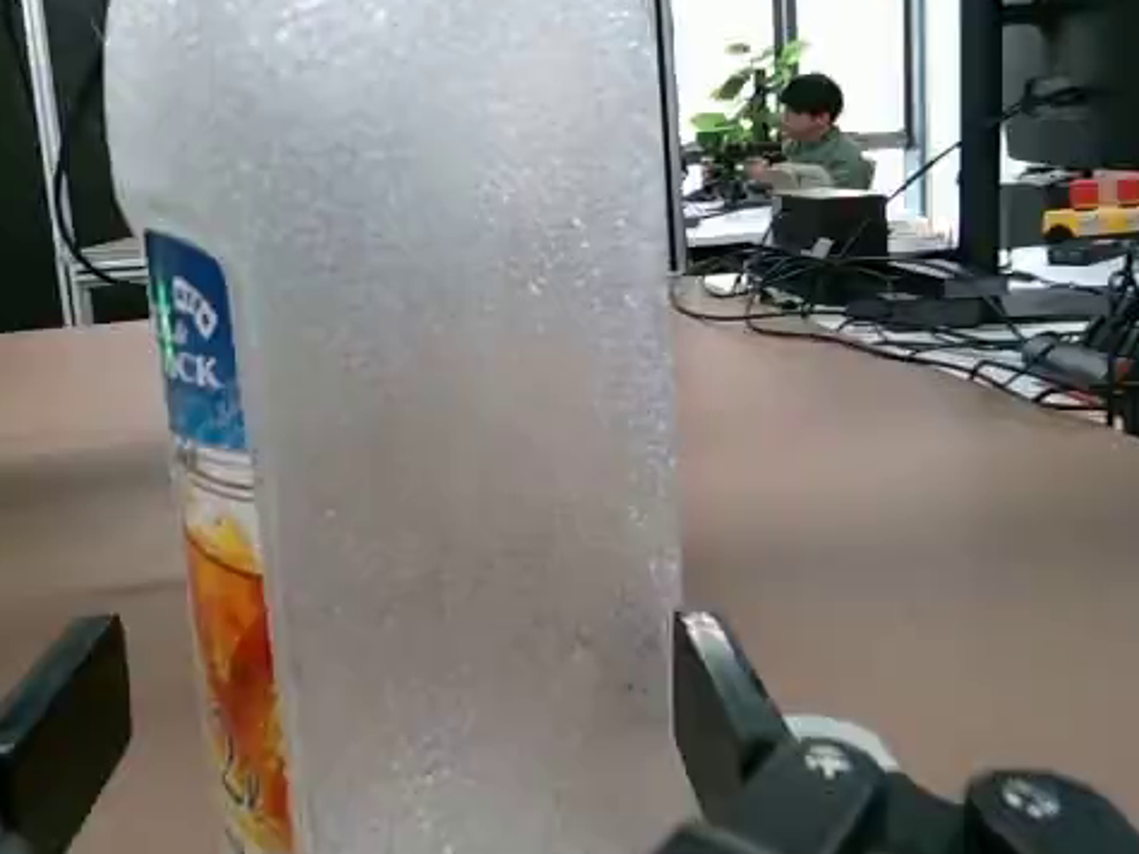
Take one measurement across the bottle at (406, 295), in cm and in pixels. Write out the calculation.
Physical size ≈ 7.1 cm
Endpoints: (153, 311), (665, 280)
Size in pixels = √((665 - 153)² + (311 - 280)²) = 513 px
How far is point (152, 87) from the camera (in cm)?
11.8
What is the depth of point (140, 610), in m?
0.40
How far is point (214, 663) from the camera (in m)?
0.13
